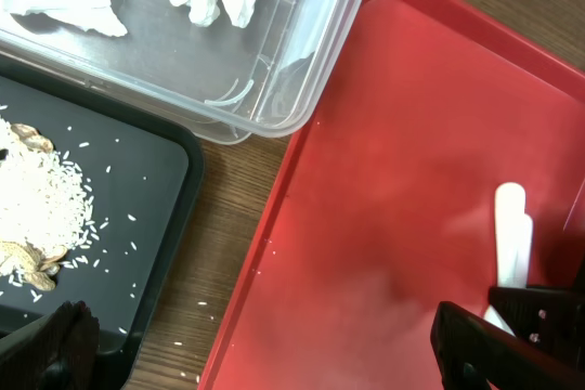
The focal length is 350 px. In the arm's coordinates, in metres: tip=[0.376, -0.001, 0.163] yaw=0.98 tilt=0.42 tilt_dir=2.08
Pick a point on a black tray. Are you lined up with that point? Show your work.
Black tray: at (157, 152)
Going straight down, the gripper lands at: (218, 221)
Offset right in the image: about -0.044 m
Offset up in the image: about 0.051 m
Image right, in the arm's axes = (cos(yaw), sin(yaw)) = (cos(0.98), sin(0.98)) = (0.557, 0.830)
Image up, in the arm's axes = (-sin(yaw), cos(yaw)) = (-0.830, 0.557)
Move = offset right * image right + offset up * image up = -0.044 * (0.557, 0.830) + 0.051 * (-0.830, 0.557) = (-0.067, -0.008) m
Target = tip + move = (0.376, -0.001) + (-0.067, -0.008) = (0.309, -0.009) m
Distance to move = sqrt((-0.067)^2 + (-0.008)^2) = 0.067 m
Lined up (within 0.02 m)? 0.067 >= 0.02, so no
